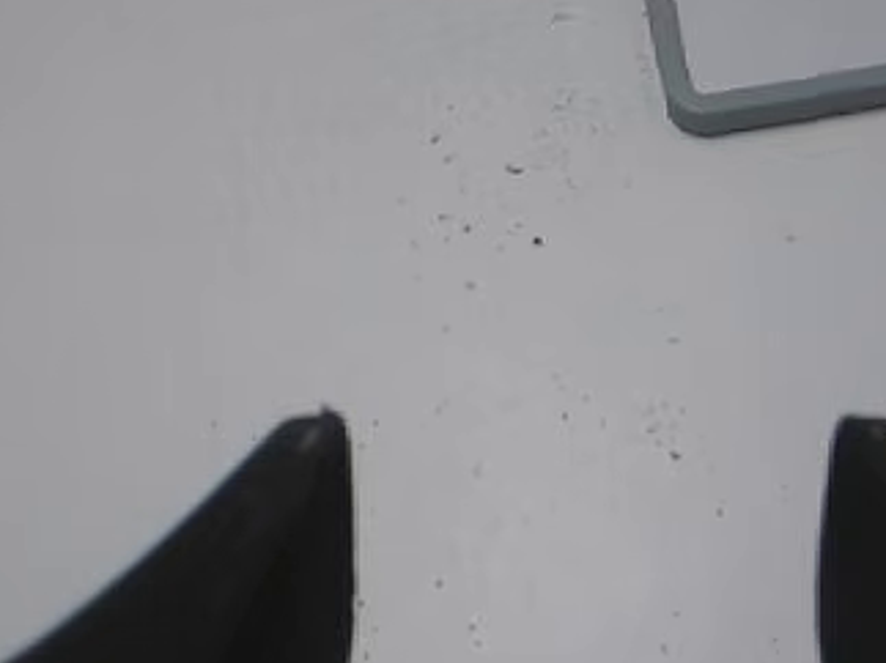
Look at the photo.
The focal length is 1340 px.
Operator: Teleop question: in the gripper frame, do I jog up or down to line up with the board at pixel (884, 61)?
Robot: down
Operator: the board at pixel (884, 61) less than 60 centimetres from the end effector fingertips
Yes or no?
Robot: yes
